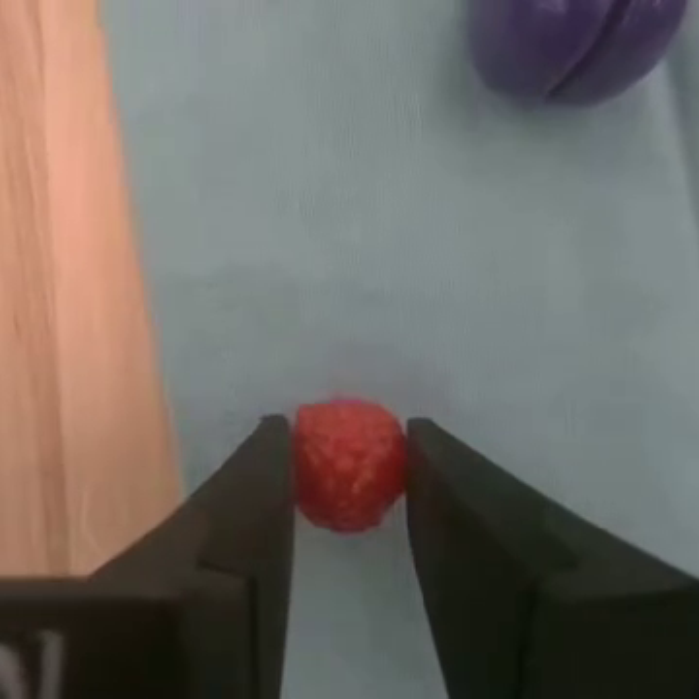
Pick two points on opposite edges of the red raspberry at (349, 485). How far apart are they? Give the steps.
Actual span ≈ 2.2 cm
Edge pixels: (349, 399), (349, 532)
Span in pixels = 532 - 399 = 133 px
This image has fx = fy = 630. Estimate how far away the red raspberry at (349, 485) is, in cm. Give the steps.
Distance from the camera = focal length × actual span / span in pixels = 630 × 2.2 / 133 = 10.4 cm
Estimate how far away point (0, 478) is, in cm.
12.1
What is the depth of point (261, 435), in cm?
9.4
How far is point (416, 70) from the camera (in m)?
0.12
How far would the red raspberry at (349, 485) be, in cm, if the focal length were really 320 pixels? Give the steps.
Distance from the camera = focal length × actual span / span in pixels = 320 × 2.2 / 133 = 5.3 cm
